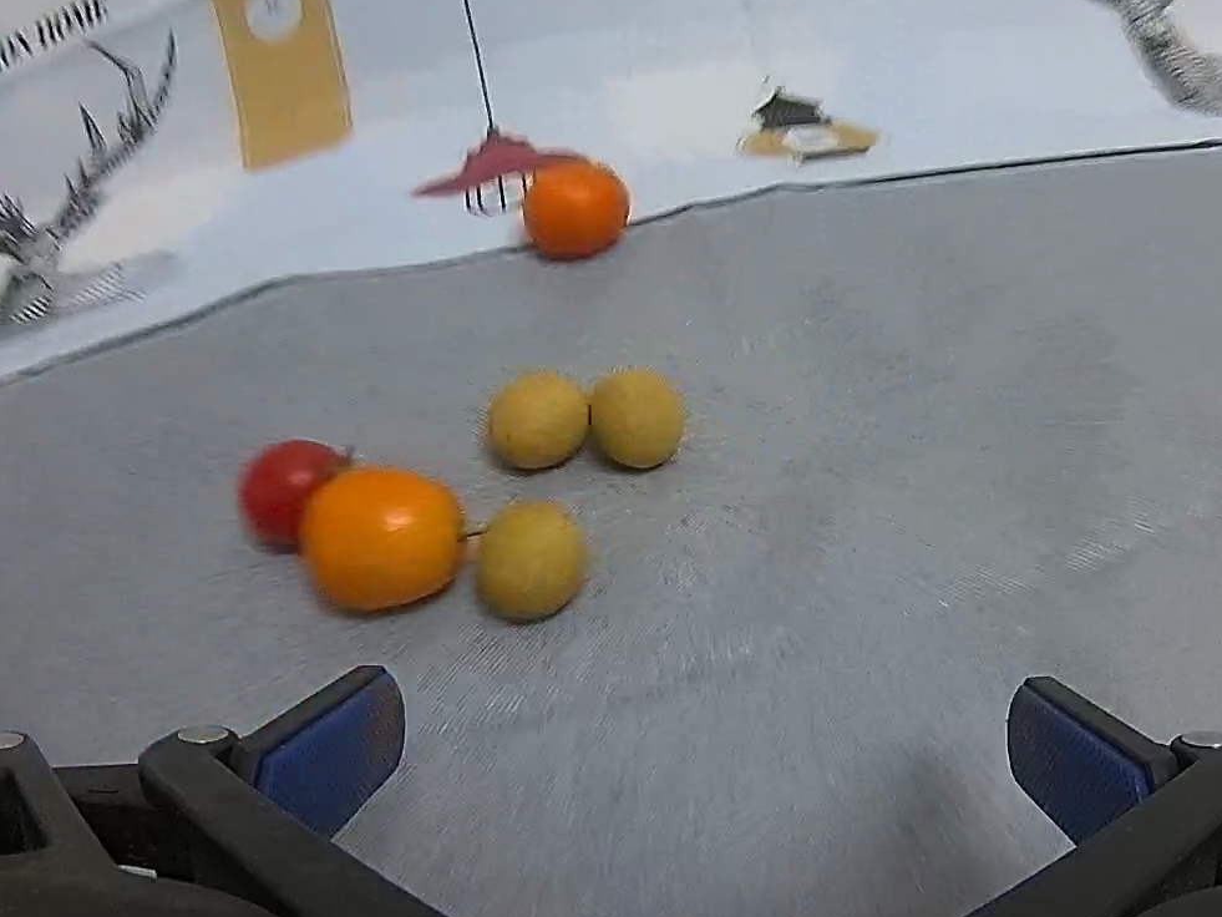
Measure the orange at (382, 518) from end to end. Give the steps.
Physical size ≈ 3.4 cm
Edge pixels: (374, 611), (387, 469)
Size in pixels = √((387 − 374)² + (611 − 469)²) = 143 px
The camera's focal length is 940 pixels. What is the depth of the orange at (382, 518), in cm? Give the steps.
Distance from the camera = focal length × physical size / size in pixels = 940 × 3.4 / 143 = 22.3 cm
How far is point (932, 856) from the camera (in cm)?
16.0
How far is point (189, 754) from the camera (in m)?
0.081
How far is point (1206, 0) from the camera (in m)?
0.443
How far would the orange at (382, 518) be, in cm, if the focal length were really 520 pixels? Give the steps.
Distance from the camera = focal length × physical size / size in pixels = 520 × 3.4 / 143 = 12.4 cm
